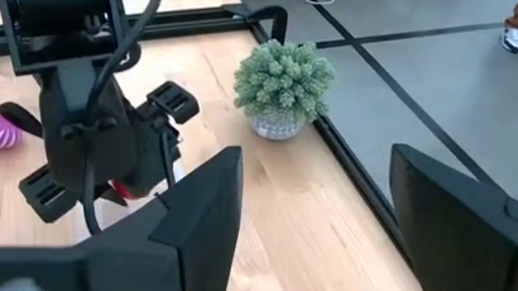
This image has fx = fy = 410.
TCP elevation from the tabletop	15 inches
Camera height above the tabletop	18 inches
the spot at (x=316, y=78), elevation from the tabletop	4 inches
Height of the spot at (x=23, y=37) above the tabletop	11 inches
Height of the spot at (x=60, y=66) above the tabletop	11 inches
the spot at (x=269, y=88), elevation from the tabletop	4 inches
